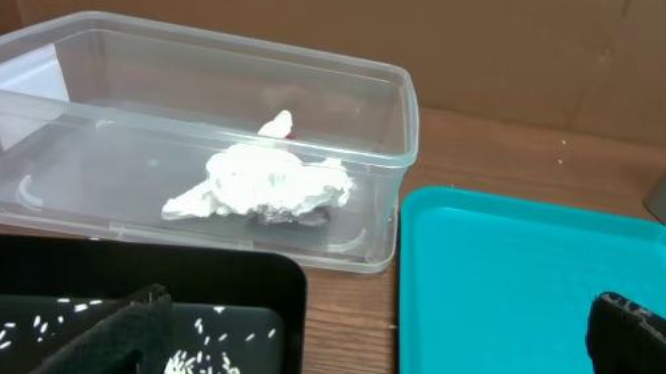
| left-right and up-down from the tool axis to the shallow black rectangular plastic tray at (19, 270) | left: 21.1 centimeters and down: 9.6 centimeters |
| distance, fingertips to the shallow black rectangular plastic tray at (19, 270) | 26.2 centimeters |
